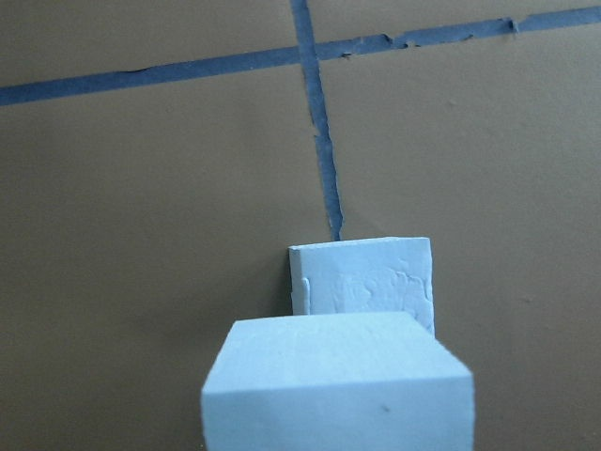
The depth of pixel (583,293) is 266 millimeters.
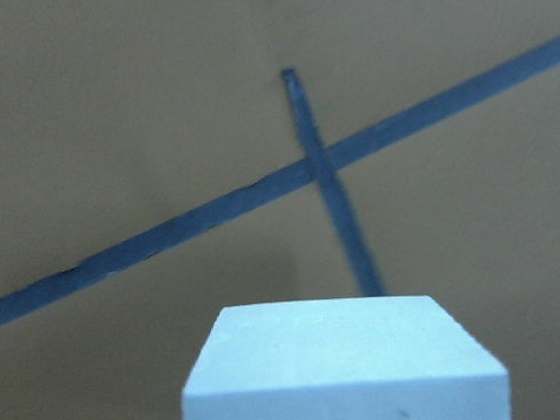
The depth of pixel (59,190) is 209 millimeters.
